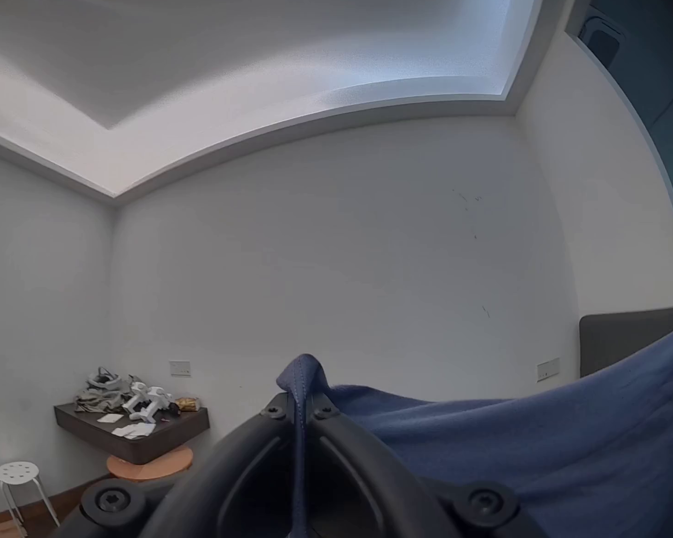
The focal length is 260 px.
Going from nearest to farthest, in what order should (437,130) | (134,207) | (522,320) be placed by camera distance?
(522,320) → (437,130) → (134,207)

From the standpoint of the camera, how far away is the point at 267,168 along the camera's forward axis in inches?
60.02

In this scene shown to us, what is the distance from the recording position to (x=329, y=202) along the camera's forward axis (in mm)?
1429

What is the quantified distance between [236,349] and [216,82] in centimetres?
162.8

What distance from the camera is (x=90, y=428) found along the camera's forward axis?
0.746 meters

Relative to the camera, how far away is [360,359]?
1256 mm

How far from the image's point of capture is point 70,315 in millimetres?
1121

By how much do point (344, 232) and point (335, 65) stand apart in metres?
1.084

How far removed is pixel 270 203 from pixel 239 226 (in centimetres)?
23.1

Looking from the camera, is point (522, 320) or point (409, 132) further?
point (409, 132)

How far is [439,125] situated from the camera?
144.4cm

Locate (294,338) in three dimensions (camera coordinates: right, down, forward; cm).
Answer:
(-21.4, 36.4, 131.5)

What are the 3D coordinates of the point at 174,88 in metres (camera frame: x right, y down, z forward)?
(-0.950, -1.147, 1.150)

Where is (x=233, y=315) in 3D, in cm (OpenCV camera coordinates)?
(-57.6, 26.3, 137.7)

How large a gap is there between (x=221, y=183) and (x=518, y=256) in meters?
1.852

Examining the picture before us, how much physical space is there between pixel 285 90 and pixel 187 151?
2.643 feet

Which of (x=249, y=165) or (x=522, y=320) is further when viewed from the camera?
(x=249, y=165)

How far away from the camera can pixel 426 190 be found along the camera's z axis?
4.512 feet

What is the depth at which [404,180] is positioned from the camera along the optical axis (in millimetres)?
1402

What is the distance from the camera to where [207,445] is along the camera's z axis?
124.2 centimetres

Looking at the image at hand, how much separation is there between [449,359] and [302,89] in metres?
1.821

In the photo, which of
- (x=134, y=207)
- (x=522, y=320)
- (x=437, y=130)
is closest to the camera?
(x=522, y=320)

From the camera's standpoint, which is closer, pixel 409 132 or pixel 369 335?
pixel 369 335
